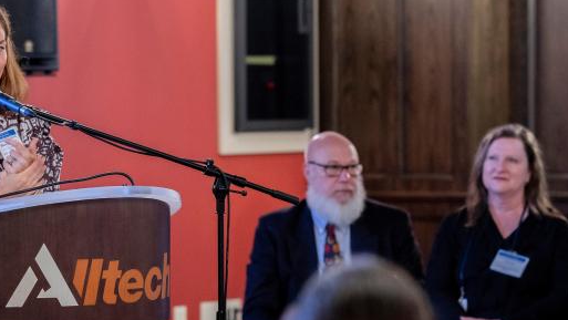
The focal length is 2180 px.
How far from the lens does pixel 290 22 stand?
11.4 metres

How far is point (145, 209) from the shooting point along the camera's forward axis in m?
4.61

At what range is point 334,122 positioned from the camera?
456 inches

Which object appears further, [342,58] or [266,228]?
[342,58]

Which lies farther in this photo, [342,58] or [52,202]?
[342,58]

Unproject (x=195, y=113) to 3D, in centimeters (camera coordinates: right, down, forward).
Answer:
(-44, -23, 1089)

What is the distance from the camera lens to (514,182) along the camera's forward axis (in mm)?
8368

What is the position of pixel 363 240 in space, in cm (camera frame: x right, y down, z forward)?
(30, 30, 809)

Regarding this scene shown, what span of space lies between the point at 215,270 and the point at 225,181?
582 cm

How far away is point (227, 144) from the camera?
36.2ft

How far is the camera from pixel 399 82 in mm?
11521

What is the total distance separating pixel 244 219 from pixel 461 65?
1.38 m

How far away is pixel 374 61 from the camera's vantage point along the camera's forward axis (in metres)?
11.6

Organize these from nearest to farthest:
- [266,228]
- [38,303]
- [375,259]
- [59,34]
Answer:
[375,259], [38,303], [266,228], [59,34]

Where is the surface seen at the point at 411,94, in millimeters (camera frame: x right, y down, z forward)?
(673, -345, 11499)

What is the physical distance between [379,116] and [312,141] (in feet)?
10.9

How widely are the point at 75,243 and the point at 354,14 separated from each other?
7242 millimetres

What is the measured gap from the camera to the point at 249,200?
11.1 meters

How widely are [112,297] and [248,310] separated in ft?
11.6

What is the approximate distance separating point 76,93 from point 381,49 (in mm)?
2025

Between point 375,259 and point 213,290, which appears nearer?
point 375,259

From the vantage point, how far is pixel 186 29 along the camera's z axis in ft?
35.5

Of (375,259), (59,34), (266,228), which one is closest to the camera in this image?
(375,259)
